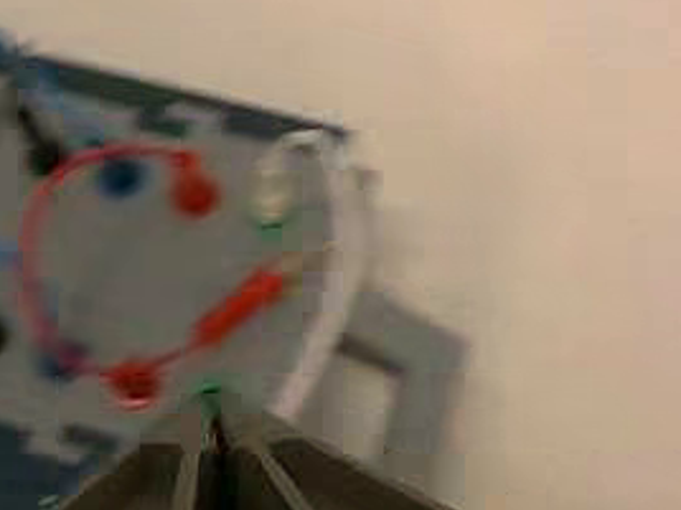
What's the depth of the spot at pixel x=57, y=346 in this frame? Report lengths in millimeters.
Roughly 296 mm
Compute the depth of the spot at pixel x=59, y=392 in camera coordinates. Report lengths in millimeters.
Roughly 295 mm
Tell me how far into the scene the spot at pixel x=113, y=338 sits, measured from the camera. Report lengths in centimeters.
Roughly 29.9 cm
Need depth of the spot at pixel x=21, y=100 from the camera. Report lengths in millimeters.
Roughly 315 mm
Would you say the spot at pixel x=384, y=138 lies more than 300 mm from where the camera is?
Yep
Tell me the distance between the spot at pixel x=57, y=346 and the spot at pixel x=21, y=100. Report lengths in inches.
Roughly 3.0 in
